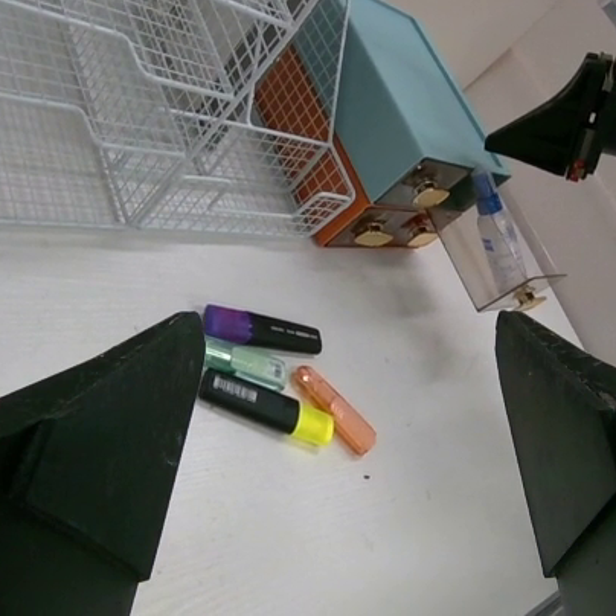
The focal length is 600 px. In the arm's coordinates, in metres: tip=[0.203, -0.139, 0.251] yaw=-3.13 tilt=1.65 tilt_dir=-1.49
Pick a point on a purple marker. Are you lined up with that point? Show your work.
Purple marker: pixel (240, 327)
Going straight down, the gripper lands at: (22, 578)
Offset right in the picture ≈ 0.079 m
Offset up in the picture ≈ 0.183 m
Picture right, in the arm's axes = (cos(yaw), sin(yaw)) = (cos(-3.13), sin(-3.13)) = (-1.000, -0.012)
Picture up, in the arm's axes = (-sin(yaw), cos(yaw)) = (0.012, -1.000)
Move = offset right × picture right + offset up × picture up = 0.079 × (-1.000, -0.012) + 0.183 × (0.012, -1.000) = (-0.077, -0.184) m
New position = tip + move = (0.203, -0.139) + (-0.077, -0.184) = (0.126, -0.323) m
Distance to move = √((-0.077)² + (-0.184)²) = 0.199 m
Lined up (within 0.02 m)? 0.199 ≥ 0.02, so no
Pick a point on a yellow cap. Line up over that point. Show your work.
Yellow cap: pixel (314, 424)
Going straight down, the gripper lands at: (22, 578)
Offset right in the picture ≈ 0.153 m
Offset up in the picture ≈ 0.131 m
Picture right, in the arm's axes = (cos(yaw), sin(yaw)) = (cos(-3.13), sin(-3.13)) = (-1.000, -0.012)
Picture up, in the arm's axes = (-sin(yaw), cos(yaw)) = (0.012, -1.000)
Move = offset right × picture right + offset up × picture up = 0.153 × (-1.000, -0.012) + 0.131 × (0.012, -1.000) = (-0.151, -0.133) m
New position = tip + move = (0.203, -0.139) + (-0.151, -0.133) = (0.052, -0.272) m
Distance to move = √((-0.151)² + (-0.133)²) = 0.201 m
Lined up to begin with (within 0.02 m)? 0.201 ≥ 0.02, so no
